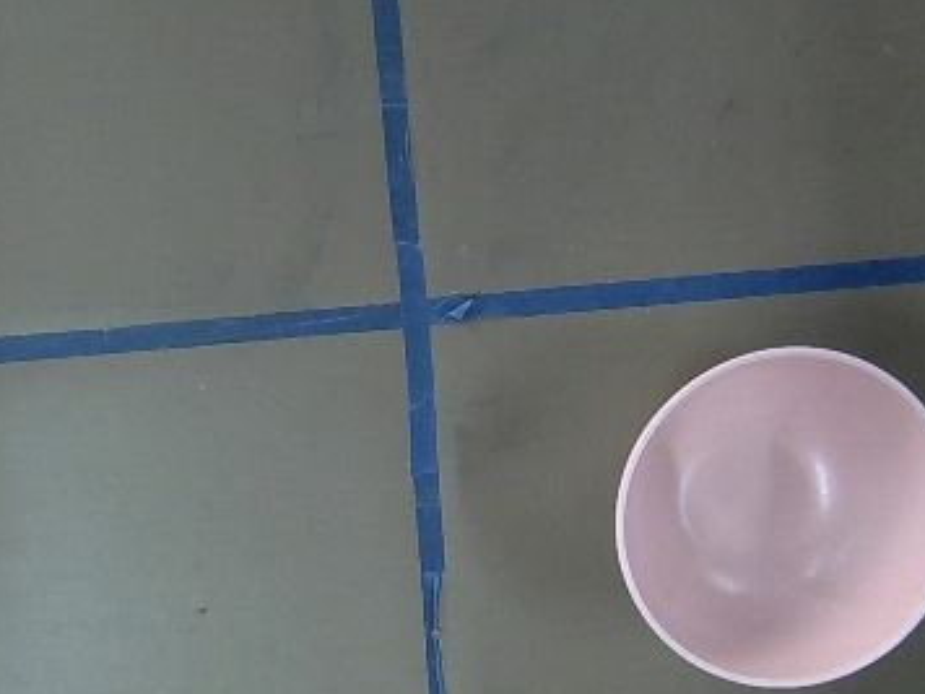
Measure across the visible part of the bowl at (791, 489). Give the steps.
Physical size ≈ 12.0 cm
Edges: (664, 641), (912, 393)
Size in the image = √((912 - 664)² + (641 - 393)²) = 351 px
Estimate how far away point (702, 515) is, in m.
0.468
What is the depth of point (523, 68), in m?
0.445
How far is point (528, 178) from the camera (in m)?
0.452
